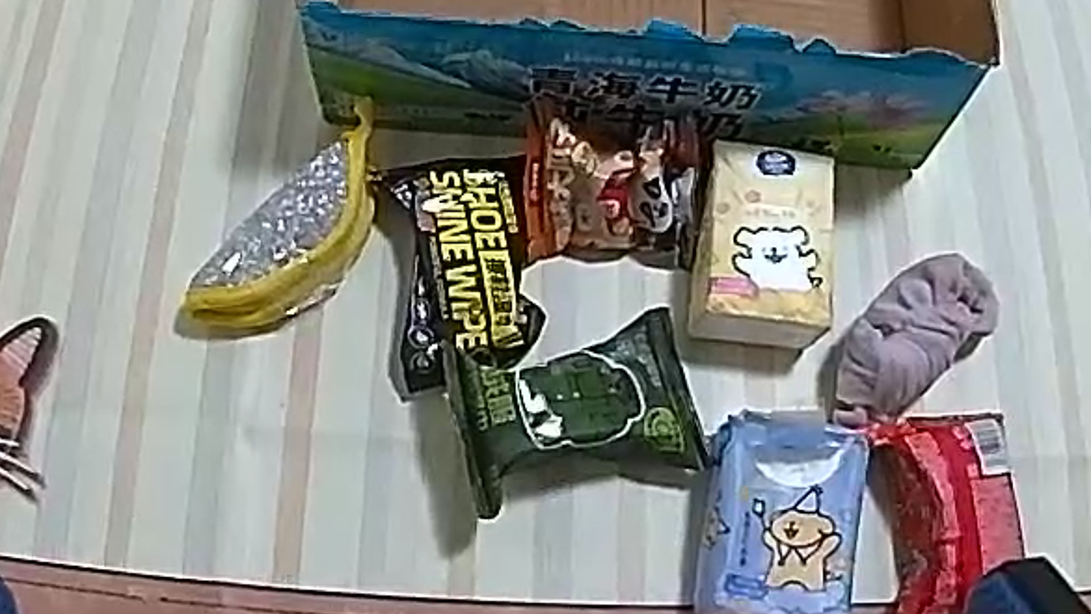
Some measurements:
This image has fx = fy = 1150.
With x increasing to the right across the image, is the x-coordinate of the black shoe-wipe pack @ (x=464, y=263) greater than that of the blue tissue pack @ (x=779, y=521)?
no

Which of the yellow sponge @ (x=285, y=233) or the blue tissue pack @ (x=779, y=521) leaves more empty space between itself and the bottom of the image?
the yellow sponge

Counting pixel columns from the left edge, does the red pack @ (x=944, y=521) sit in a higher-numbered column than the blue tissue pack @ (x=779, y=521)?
yes

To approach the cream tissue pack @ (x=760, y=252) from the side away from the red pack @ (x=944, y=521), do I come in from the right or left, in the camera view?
left

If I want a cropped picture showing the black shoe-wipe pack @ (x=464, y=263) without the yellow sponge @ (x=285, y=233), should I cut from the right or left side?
left

